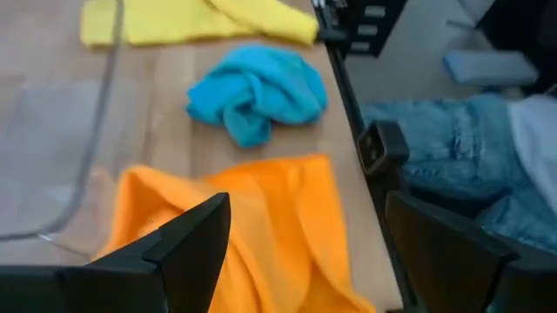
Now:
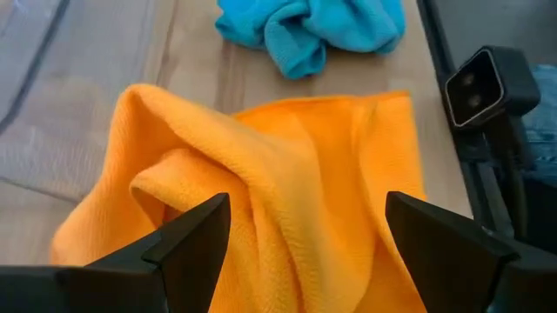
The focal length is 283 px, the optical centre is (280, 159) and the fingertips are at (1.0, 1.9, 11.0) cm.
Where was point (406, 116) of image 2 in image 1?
[325, 172]
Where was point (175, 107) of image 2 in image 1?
[164, 182]
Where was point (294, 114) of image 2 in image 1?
[249, 174]
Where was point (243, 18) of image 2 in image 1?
[206, 107]
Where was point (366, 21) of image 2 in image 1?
[296, 102]
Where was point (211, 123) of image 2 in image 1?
[189, 188]
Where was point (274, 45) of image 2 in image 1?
[231, 125]
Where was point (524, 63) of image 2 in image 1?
[398, 129]
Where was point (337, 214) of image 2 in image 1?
[284, 248]
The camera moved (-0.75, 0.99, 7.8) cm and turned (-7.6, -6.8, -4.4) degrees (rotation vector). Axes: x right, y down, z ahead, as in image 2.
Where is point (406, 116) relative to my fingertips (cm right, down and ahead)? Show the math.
Match in image 1: (325, 172)
Lens distortion: small
Without the rotation = (325, 172) rotated by (7.6, 6.8, 4.4) degrees = (361, 139)
Disparity in x = 361 − 406 = -45 px
Pixels from centre = 361 − 280 = 81 px
Depth = (focal length × move right − pixels from centre × move ahead) / disparity = (283 × (-0.75) − 81 × 7.8) / (-45) = (-212.25 − 631.8) / (-45) = -844.05 / (-45) = 18.8 cm
Right of the camera = (x − centre x) × depth / focal length = (406 − 280) × 18.8 / 283 = 8.4 cm
Down from the camera = (y − centre y) × depth / focal length = (116 − 159) × 18.8 / 283 = -2.9 cm
From the fingertips = (right, down, depth) − fingertips = (8.4, -2.9, 18.8) − (1.0, 1.9, 11.0) = (7.4, -4.8, 7.8) cm
Between the fingers? no
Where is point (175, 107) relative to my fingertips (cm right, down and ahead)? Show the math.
Match in image 1: (164, 182)
Lens distortion: small
Without the rotation = (164, 182) rotated by (7.6, 6.8, 4.4) degrees = (202, 137)
Disparity in y = 137 − 107 = 30 px
Pixels from centre = 137 − 159 = -22 px
Depth = (focal length × move down − pixels from centre × move ahead) / disparity = (283 × 0.99 − (-22) × 7.8) / 30 = (280.17 − (-171.6)) / 30 = 451.77 / 30 = 15.1 cm
Right of the camera = (x − centre x) × depth / focal length = (175 − 280) × 15.1 / 283 = -5.6 cm
Down from the camera = (y − centre y) × depth / focal length = (107 − 159) × 15.1 / 283 = -2.8 cm
From the fingertips = (right, down, depth) − fingertips = (-5.6, -2.8, 15.1) − (1.0, 1.9, 11.0) = (-6.6, -4.7, 4.1) cm
Between the fingers? no
